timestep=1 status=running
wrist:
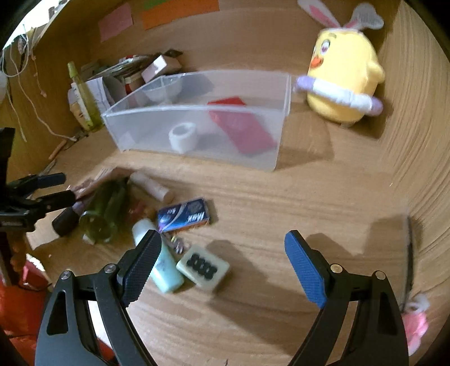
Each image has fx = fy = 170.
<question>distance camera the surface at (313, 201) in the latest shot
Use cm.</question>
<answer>15.6 centimeters</answer>
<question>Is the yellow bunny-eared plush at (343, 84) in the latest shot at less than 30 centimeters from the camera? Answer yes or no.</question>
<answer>Yes</answer>
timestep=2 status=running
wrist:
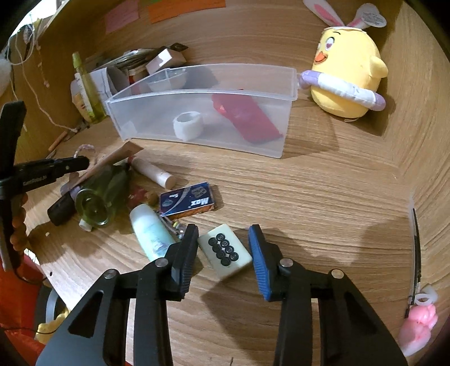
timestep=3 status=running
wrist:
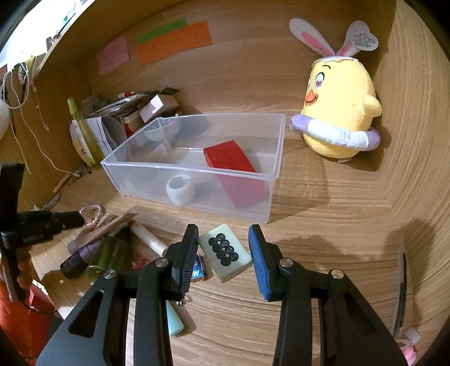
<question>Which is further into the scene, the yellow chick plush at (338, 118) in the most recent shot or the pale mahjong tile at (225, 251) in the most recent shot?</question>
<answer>The yellow chick plush</answer>
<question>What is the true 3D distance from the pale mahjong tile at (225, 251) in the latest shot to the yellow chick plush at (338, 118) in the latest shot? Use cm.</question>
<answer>21.9 centimeters</answer>
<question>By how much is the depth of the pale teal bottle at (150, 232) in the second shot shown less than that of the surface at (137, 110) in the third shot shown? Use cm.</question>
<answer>24.1 centimeters</answer>
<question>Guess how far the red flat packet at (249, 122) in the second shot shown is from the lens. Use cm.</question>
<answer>16.1 centimeters</answer>
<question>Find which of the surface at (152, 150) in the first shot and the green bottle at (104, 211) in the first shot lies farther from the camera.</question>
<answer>The surface at (152, 150) in the first shot</answer>
